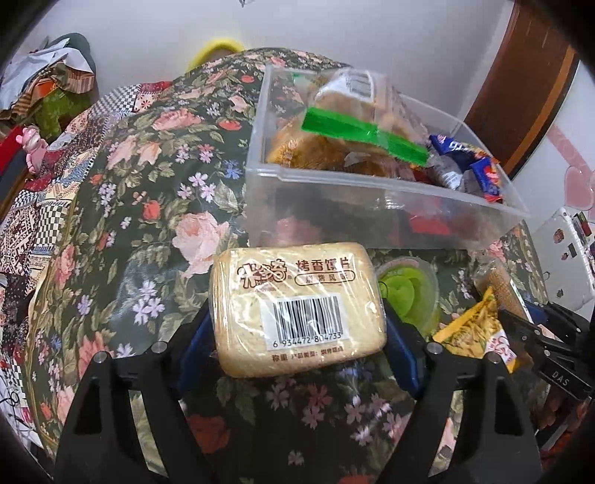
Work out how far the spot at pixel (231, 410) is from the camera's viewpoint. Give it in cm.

9.4

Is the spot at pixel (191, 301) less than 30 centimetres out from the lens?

yep

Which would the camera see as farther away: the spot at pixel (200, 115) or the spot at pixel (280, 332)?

spot at pixel (200, 115)

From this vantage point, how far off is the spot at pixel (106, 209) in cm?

16.0

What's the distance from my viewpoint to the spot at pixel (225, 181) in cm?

18.0

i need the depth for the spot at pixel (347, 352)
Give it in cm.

8.3

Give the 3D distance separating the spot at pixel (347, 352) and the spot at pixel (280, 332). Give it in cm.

2.8

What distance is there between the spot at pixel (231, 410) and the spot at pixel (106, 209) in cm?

20.3

